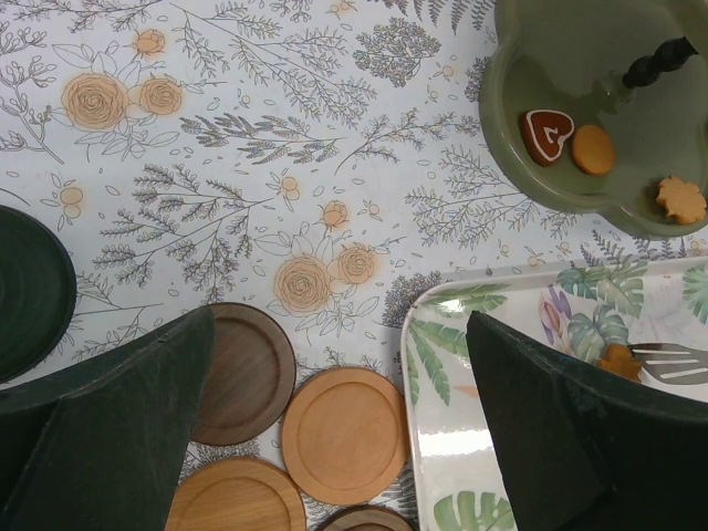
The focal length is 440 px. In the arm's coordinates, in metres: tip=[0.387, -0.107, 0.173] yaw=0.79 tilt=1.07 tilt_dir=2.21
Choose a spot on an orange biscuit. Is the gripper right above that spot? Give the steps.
Orange biscuit: pixel (593, 152)
Spot straight below the gripper: (287, 333)
Error right in the image ≈ 0.250 m
Error up in the image ≈ 0.152 m
Image right, in the arm's axes = (cos(yaw), sin(yaw)) = (cos(0.79), sin(0.79)) = (0.704, 0.710)
Image up, in the arm's axes = (-sin(yaw), cos(yaw)) = (-0.710, 0.704)
Move = error right * image right + error up * image up = 0.250 * (0.704, 0.710) + 0.152 * (-0.710, 0.704) = (0.068, 0.285) m
Goal = tip + move = (0.387, -0.107) + (0.068, 0.285) = (0.455, 0.178) m
Length of the move = sqrt(0.068^2 + 0.285^2) = 0.293 m
Lined up (within 0.02 m)? 0.293 >= 0.02, so no
